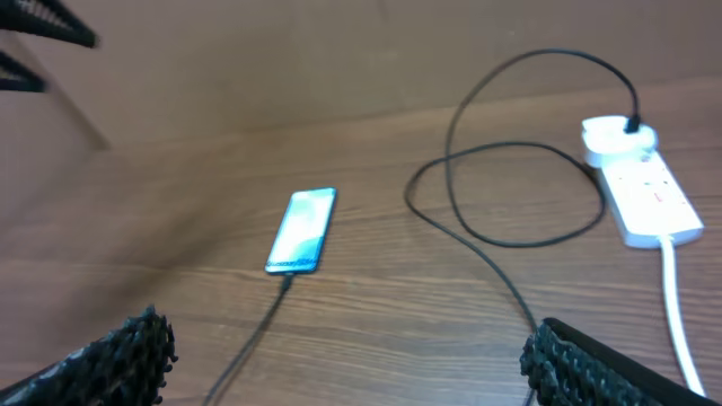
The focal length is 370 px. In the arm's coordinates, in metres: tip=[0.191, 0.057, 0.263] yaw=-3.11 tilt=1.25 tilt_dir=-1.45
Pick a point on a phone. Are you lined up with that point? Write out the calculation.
Phone: at (295, 257)
Going straight down, the gripper lands: below the picture
Gap right in the picture: about -0.163 m
Gap up in the picture: about 0.261 m
Picture right, in the arm's axes = (cos(yaw), sin(yaw)) = (cos(-3.11), sin(-3.11)) = (-1.000, -0.032)
Picture up, in the arm's axes = (-sin(yaw), cos(yaw)) = (0.032, -1.000)
Move = gap right * picture right + gap up * picture up = -0.163 * (-1.000, -0.032) + 0.261 * (0.032, -1.000) = (0.171, -0.256) m
Goal = tip + move = (0.191, 0.057) + (0.171, -0.256) = (0.362, -0.199) m
Distance to move = sqrt(0.171^2 + (-0.256)^2) = 0.308 m
Lined up (within 0.02 m)? 0.308 >= 0.02, so no
